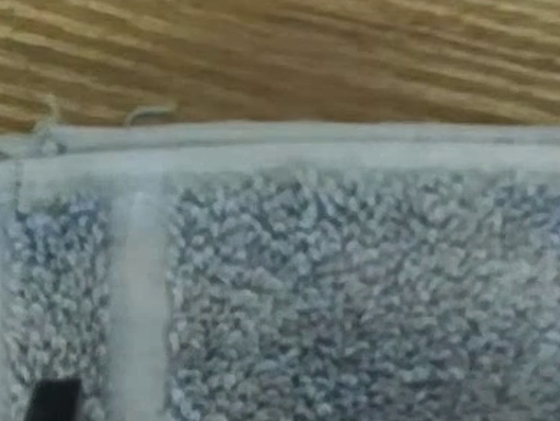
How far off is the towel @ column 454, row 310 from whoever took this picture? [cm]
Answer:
I'd say 18.2 cm.
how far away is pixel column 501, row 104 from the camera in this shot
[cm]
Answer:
Roughly 18.5 cm from the viewpoint.
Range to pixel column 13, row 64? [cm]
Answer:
Close to 18.0 cm.
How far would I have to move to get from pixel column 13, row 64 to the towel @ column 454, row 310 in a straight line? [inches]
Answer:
Straight line: 3.4 in.
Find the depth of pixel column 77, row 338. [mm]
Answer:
I'd estimate 180 mm.
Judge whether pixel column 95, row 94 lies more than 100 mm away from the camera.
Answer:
Yes
